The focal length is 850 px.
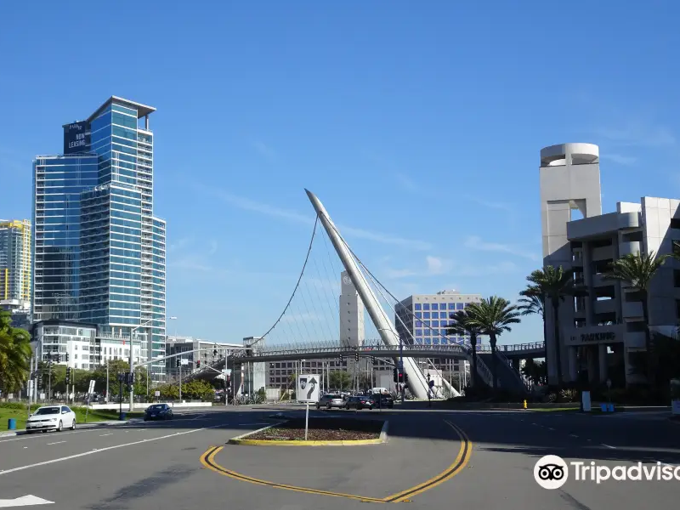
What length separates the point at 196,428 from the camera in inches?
1780

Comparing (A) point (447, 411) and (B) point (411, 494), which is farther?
(A) point (447, 411)

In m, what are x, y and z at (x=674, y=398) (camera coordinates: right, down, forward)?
(19.10, 8.18, 48.29)

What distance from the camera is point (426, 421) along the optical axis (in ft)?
165

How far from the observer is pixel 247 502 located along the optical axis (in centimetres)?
1468

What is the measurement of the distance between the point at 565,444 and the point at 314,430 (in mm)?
10693

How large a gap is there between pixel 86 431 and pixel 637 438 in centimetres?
2924

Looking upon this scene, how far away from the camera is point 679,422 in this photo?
41980 millimetres

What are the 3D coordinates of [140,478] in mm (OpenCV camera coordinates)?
(-4459, 5011, 18951)

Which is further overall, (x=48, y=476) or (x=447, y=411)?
(x=447, y=411)

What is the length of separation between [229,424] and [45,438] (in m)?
13.1

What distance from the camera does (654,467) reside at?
1963 centimetres

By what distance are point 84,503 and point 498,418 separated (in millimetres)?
41307

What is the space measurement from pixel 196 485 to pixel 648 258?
6607 centimetres

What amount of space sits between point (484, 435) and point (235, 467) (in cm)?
1596

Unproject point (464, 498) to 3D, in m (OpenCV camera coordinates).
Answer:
(2.22, 4.34, 15.09)

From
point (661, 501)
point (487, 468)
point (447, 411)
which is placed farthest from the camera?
point (447, 411)

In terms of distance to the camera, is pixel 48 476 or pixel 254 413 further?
pixel 254 413

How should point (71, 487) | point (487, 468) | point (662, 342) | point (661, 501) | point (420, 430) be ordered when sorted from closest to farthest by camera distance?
point (661, 501), point (71, 487), point (487, 468), point (420, 430), point (662, 342)

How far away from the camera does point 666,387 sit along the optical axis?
222ft

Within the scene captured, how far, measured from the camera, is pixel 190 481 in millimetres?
18197

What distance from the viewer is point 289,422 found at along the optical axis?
38976 mm

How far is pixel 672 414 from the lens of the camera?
49.7 meters
